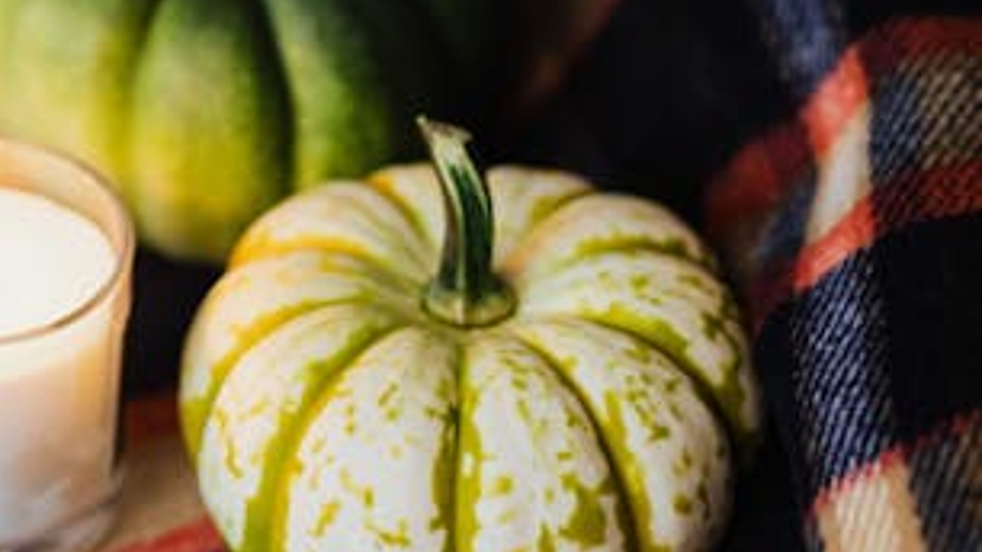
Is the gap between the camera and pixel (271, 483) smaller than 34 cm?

No.

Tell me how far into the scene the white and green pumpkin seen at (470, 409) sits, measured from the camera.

Roughly 61.4 cm.

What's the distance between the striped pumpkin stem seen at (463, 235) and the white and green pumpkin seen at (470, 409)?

Roughly 3.1 cm.

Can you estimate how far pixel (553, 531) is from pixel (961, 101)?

Roughly 11.1 cm.

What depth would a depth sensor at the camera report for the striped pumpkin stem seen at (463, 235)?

Roughly 62.8 cm.

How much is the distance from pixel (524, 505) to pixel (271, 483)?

Roughly 4.5 cm.

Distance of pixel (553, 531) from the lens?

Roughly 60.6 cm.

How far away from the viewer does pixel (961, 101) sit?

Roughly 64.7 cm.

